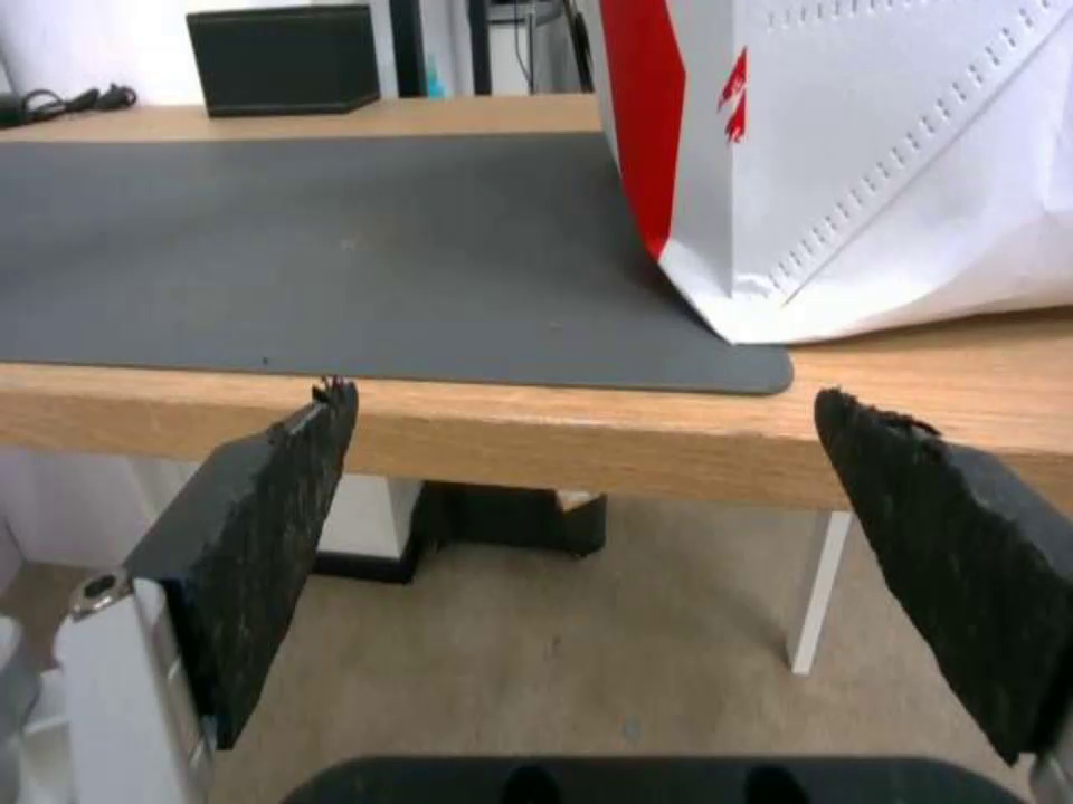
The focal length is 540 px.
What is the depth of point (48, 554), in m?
1.364
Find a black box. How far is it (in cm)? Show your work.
Location: (303, 59)
Edges: (198, 66), (375, 56)
Size in the image = sqrt((375 - 198)^2 + (66 - 56)^2) = 177 px
True size: about 23.1 cm
Depth = focal length * true size / size in the image = 540 * 23.1 / 177 = 70.5 cm
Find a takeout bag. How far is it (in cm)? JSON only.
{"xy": [844, 165], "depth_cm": 19.6}
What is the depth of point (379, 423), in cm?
20.7
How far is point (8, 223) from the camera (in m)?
0.413
